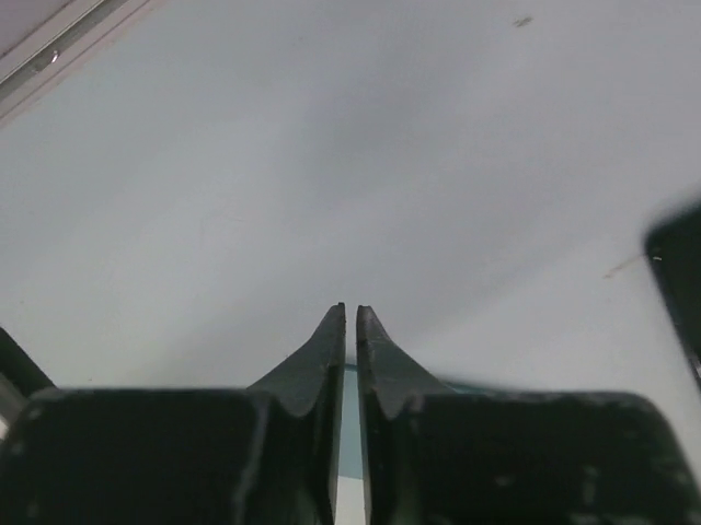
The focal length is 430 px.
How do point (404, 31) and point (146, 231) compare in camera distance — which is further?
point (146, 231)

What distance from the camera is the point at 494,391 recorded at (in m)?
0.25

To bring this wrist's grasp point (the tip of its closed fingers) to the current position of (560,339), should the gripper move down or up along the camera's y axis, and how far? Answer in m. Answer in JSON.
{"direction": "down", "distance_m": 0.025}

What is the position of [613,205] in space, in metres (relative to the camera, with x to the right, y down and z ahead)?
(0.139, -0.033, 0.227)

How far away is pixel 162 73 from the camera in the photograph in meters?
0.21

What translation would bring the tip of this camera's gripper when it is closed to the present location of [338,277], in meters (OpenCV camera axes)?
(-0.007, -0.011, 0.086)

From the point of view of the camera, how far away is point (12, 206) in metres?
0.23

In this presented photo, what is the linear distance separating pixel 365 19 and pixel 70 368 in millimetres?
252

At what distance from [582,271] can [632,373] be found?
72mm

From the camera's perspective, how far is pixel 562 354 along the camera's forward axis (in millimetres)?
246

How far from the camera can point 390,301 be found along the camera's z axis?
238 millimetres

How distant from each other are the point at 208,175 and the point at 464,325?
0.16 m

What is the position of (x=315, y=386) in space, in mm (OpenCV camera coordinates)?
(-7, 23, 80)

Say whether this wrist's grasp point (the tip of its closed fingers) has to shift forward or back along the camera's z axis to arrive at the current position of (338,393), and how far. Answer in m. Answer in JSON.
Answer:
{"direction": "back", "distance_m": 0.072}

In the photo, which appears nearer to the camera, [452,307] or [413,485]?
[413,485]

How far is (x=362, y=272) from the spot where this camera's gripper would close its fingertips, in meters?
0.09

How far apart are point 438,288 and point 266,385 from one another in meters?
0.17

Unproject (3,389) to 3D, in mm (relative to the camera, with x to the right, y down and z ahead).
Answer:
(-211, 75, 255)

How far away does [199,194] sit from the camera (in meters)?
0.23

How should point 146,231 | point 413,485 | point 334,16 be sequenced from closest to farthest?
1. point 413,485
2. point 334,16
3. point 146,231

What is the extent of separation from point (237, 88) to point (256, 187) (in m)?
0.05

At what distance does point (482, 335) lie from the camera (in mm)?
243

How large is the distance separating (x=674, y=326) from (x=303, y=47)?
253 mm

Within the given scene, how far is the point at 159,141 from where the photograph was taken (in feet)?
0.72

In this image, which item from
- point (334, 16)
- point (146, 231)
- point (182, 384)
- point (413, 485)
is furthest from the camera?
point (182, 384)

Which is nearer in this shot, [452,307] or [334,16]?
[334,16]

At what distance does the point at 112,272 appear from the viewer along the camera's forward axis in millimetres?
235
